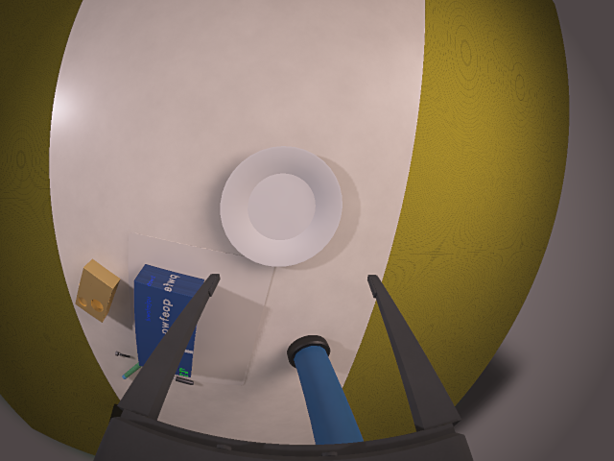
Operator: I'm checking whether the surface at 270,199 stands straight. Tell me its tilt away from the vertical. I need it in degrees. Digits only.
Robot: 90
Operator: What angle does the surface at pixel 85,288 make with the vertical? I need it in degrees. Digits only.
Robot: 90
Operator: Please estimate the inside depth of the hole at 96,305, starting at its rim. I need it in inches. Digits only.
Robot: 0.4
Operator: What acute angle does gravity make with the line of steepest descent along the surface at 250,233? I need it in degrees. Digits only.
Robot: 67
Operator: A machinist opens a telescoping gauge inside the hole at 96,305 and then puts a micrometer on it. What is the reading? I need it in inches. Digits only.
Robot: 1.0
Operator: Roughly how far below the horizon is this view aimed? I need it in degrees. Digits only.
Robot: 65
